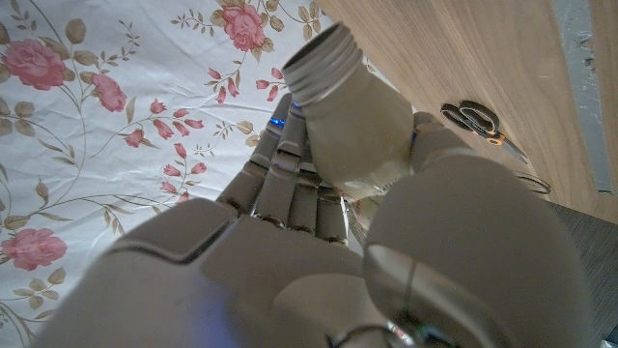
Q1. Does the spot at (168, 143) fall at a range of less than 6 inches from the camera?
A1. no

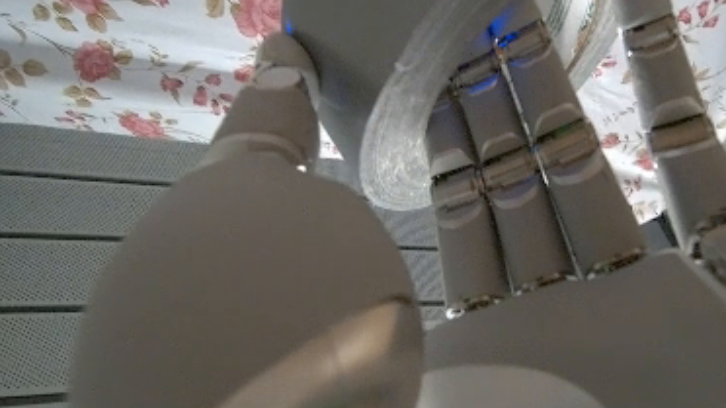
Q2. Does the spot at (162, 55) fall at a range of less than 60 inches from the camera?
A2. yes

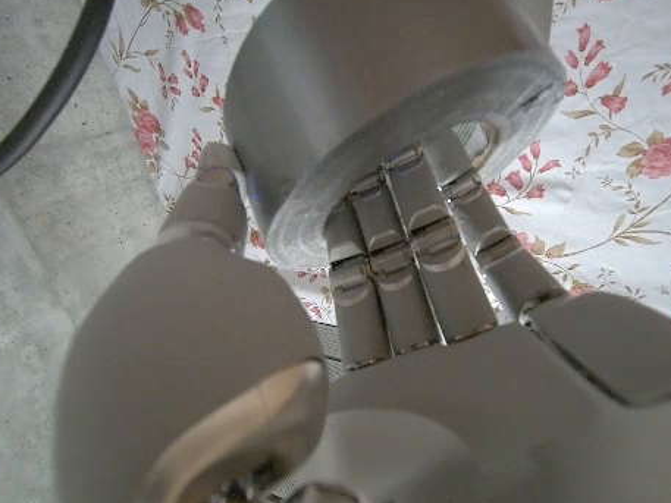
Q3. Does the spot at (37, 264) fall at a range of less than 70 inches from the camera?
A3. yes

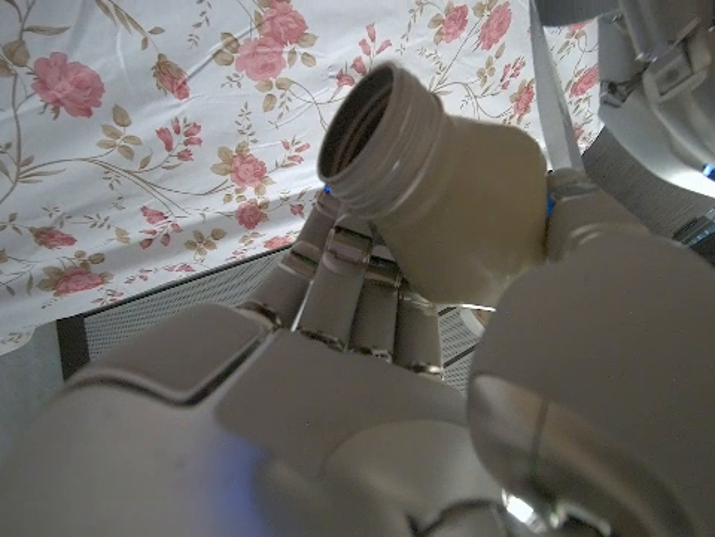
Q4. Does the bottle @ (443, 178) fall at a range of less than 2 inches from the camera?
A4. no

